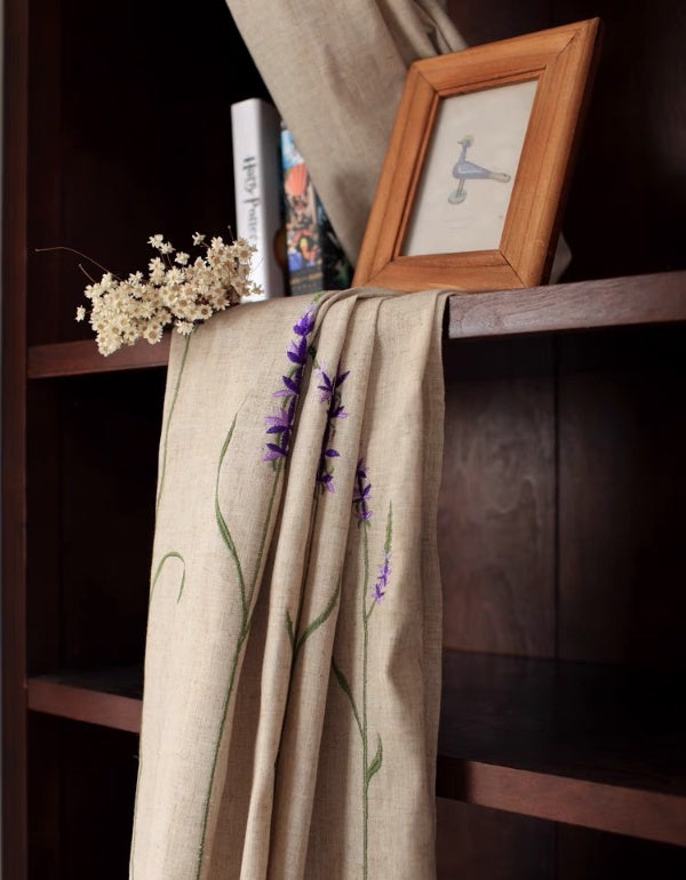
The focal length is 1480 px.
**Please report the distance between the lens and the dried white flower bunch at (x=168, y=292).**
I'd say 1.449 m.

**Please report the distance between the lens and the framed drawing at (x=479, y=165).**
I'd say 1.477 m.

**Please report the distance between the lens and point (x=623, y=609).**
I'd say 1.685 m.

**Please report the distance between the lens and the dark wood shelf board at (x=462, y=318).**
I'd say 1.317 m.

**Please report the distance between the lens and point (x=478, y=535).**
I'd say 1.804 m.

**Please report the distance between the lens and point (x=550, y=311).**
I'd say 1.269 m.

